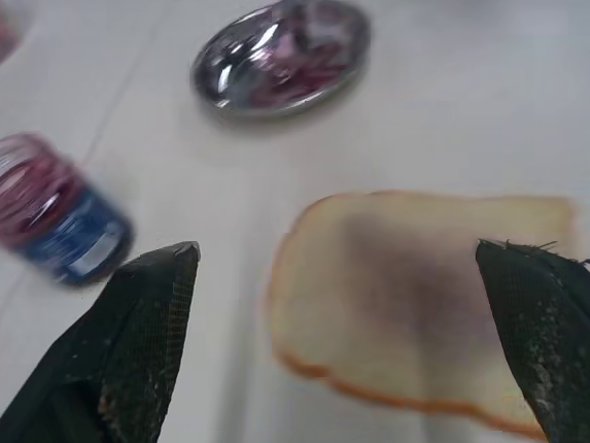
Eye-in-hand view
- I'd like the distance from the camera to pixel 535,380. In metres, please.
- 0.076m
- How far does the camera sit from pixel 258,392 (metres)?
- 0.185m
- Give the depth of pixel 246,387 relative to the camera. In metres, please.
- 0.188m
